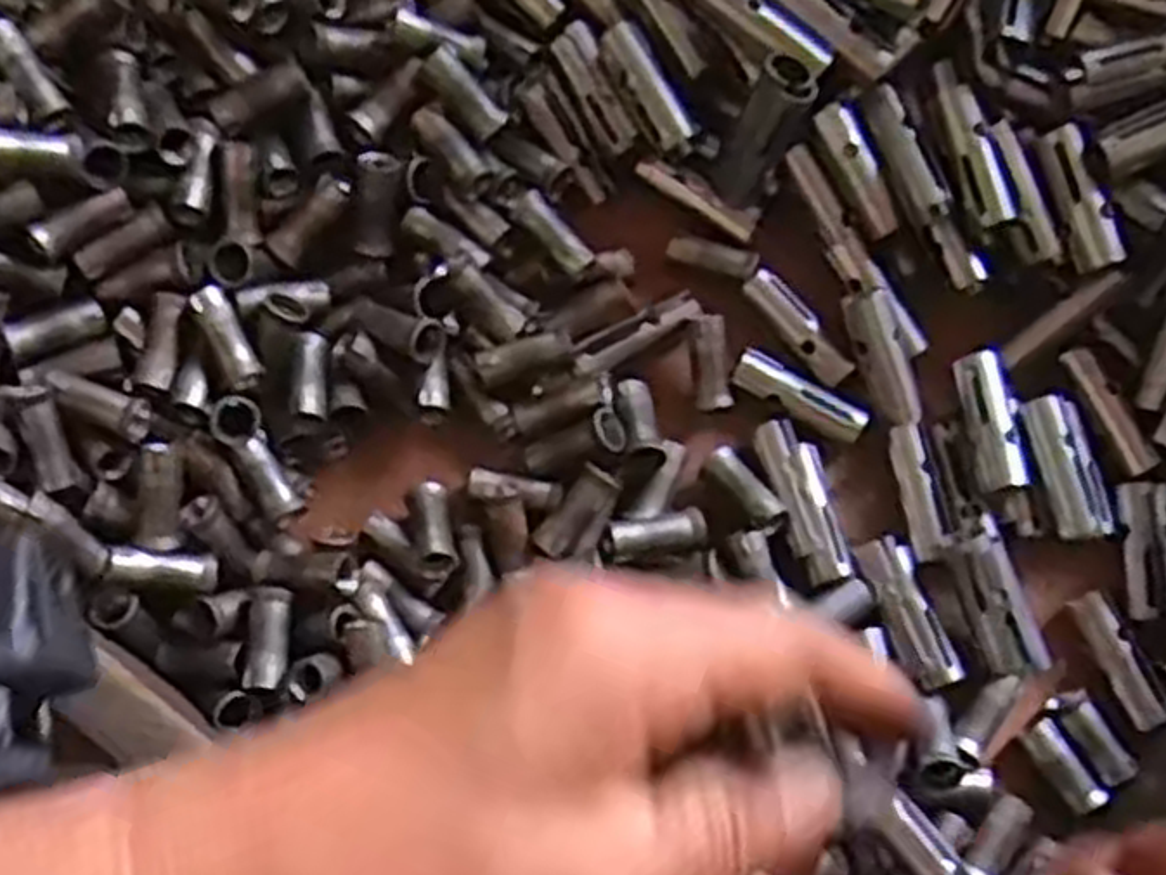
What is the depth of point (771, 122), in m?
0.315
